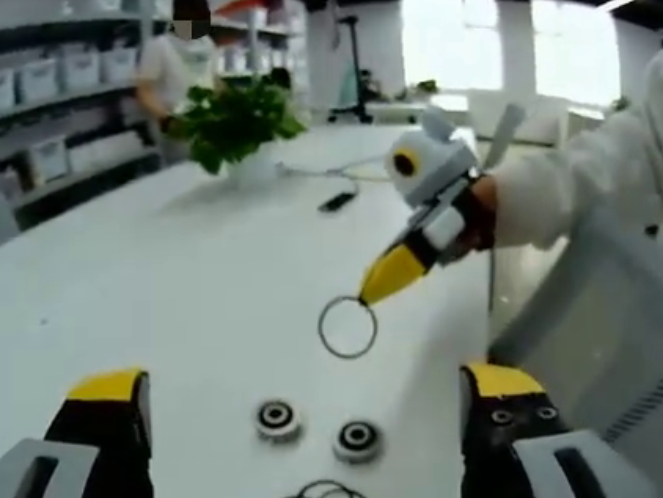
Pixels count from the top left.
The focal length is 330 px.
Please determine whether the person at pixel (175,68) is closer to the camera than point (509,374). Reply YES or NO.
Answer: NO
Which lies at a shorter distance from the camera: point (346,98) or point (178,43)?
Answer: That would be point (178,43).
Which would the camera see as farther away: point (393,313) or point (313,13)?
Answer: Point (313,13) is the farther one.
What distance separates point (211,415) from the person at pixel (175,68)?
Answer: Around 1.508 m.
